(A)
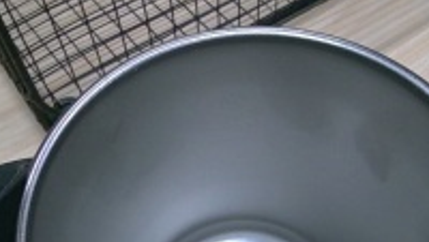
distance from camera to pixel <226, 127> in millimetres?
~105 mm
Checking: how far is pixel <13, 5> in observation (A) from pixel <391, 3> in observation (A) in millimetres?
~228 mm
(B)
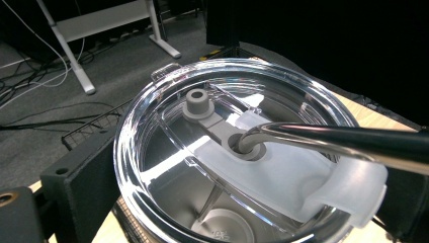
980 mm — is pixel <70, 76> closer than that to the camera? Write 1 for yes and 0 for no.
0
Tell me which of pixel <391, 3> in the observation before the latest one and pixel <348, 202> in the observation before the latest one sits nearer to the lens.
pixel <348, 202> in the observation before the latest one
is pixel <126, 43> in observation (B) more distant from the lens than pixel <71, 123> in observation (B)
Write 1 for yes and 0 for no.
1
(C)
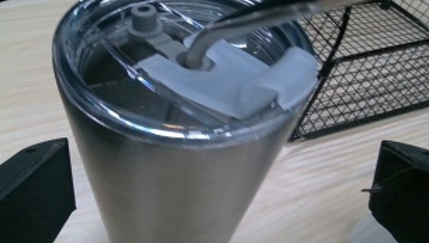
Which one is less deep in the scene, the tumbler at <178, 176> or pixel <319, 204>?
the tumbler at <178, 176>
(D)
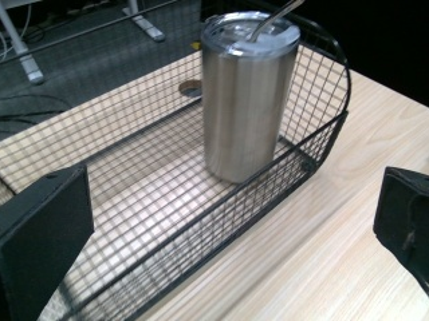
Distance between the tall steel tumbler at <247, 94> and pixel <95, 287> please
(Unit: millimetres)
~235 mm
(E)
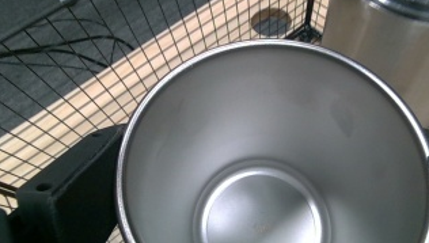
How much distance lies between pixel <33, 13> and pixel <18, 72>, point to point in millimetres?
~353 mm
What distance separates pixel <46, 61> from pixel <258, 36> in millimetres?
~1238 mm
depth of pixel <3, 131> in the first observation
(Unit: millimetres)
~233 mm
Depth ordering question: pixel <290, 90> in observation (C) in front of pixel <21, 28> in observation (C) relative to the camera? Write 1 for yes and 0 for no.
1
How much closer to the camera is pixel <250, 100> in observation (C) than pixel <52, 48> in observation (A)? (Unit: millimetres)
170 mm
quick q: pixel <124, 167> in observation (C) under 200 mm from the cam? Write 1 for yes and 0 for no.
1
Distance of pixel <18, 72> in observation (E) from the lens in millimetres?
~1308 mm
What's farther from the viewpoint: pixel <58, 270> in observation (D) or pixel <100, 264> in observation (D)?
pixel <100, 264> in observation (D)
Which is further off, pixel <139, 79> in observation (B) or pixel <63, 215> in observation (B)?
pixel <139, 79> in observation (B)
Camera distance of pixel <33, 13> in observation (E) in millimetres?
~1480 mm
